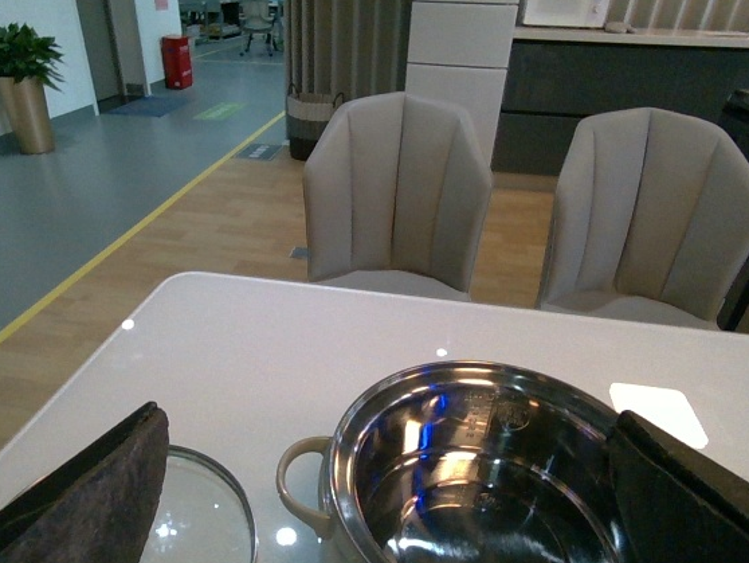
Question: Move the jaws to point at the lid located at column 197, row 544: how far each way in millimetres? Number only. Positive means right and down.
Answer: [-128, +338]

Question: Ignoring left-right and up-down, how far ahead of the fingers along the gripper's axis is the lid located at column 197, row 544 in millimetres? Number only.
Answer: 223

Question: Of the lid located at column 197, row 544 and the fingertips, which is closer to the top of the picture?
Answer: the fingertips

